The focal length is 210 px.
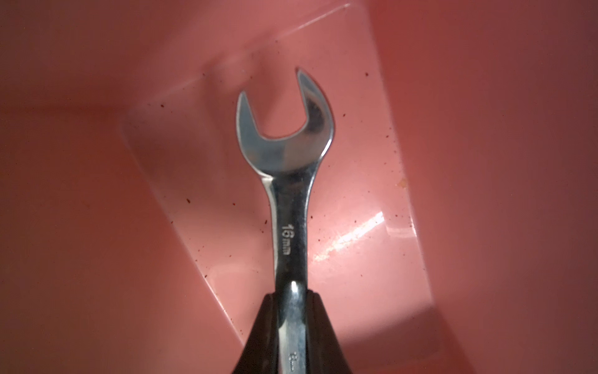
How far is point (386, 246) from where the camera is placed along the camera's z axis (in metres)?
0.126

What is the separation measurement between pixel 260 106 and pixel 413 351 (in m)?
0.182

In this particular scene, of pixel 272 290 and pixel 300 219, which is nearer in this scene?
pixel 300 219

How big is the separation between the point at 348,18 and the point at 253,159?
7.1 centimetres

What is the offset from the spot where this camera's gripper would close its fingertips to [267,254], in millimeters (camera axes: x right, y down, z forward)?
(-18, -10, 36)

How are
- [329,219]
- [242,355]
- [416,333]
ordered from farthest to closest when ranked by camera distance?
1. [416,333]
2. [329,219]
3. [242,355]

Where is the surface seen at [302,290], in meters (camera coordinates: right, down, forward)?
(0.003, 0.036, 0.077)

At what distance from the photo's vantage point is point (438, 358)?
0.474ft

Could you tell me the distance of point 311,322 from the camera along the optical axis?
0.074m

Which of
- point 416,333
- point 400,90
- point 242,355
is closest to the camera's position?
point 242,355

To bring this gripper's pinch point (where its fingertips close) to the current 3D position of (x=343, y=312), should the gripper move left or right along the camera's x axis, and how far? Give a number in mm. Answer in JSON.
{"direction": "right", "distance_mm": 32}

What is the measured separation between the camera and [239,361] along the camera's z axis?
0.061 meters

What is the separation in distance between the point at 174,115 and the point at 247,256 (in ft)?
0.281

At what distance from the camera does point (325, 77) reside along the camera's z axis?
3.90 inches

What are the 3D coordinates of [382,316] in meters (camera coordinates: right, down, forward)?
(0.058, 0.083, 0.141)

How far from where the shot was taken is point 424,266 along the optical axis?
12.8cm

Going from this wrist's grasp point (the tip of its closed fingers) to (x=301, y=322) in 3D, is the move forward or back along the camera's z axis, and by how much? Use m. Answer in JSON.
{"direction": "back", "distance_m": 0.020}

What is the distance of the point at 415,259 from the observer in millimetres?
127

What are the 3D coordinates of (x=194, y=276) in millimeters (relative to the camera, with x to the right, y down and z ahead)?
(-63, 53, 130)

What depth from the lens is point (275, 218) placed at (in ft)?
0.264

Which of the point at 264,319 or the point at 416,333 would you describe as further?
the point at 416,333

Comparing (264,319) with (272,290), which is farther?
(272,290)

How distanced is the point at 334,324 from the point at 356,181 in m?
0.098

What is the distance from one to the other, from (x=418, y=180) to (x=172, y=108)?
13.0 cm

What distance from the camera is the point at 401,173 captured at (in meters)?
0.112

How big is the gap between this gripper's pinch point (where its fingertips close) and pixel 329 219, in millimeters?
46

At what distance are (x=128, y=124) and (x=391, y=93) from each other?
133 mm
